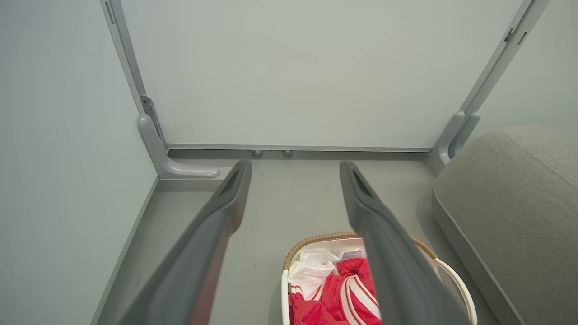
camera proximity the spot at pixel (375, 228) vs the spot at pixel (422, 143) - the spot at pixel (375, 228)
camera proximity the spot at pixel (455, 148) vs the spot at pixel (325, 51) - the spot at pixel (325, 51)
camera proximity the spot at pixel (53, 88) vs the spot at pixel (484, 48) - the spot at pixel (53, 88)
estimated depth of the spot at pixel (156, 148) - 527 mm
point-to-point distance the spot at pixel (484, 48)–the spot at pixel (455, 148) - 362 mm
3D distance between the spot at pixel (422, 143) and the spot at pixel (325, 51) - 528 mm
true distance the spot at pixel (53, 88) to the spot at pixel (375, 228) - 399 mm
